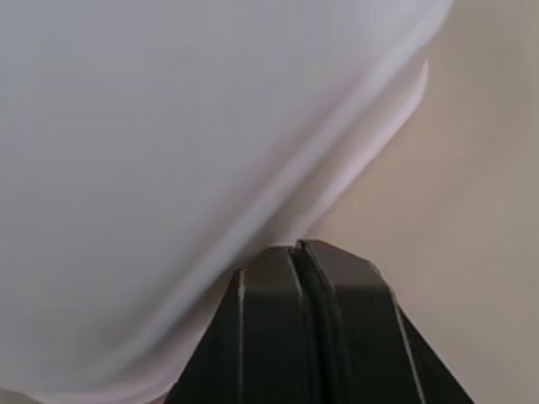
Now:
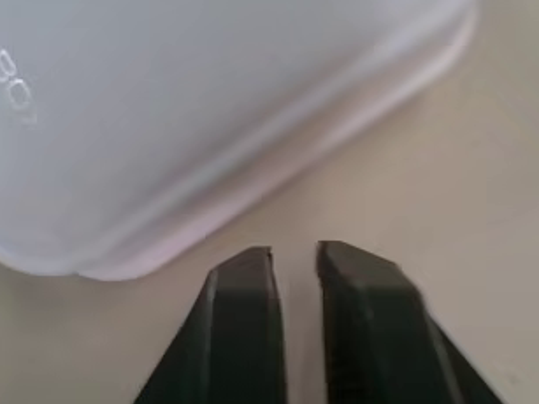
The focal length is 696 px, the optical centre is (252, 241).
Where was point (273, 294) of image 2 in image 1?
on the gripper
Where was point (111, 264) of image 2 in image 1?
moved
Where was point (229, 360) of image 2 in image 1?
on the gripper
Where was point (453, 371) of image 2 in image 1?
on the gripper
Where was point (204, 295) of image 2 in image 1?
on the gripper
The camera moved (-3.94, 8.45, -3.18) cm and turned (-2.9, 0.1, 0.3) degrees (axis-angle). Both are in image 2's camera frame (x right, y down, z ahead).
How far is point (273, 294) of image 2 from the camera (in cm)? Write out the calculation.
In image 1: it moves with the camera, so can't triangulate
Estimated depth ≈ 7.7 cm
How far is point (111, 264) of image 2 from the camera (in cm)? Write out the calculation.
In image 1: it moved, so can't triangulate
Estimated depth ≈ 10.3 cm
